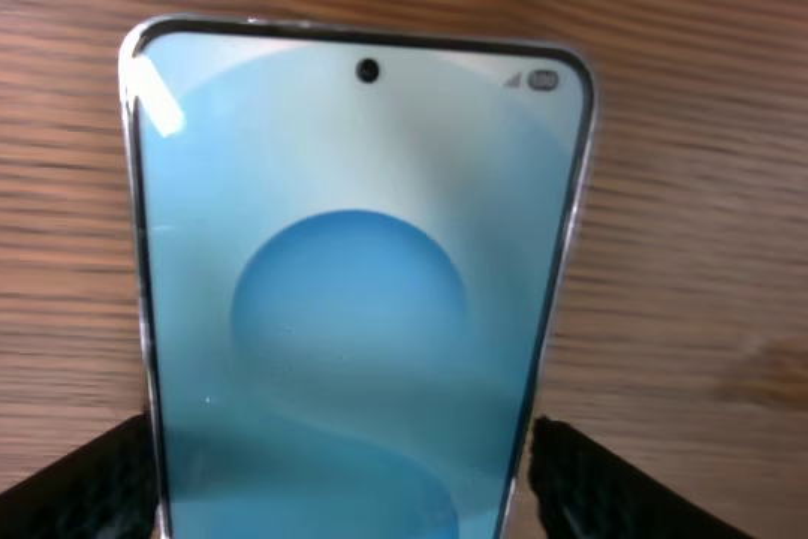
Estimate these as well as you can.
TCP delta to the phone at pixel (356, 157) - right: 0 cm / up: 5 cm / forward: 1 cm
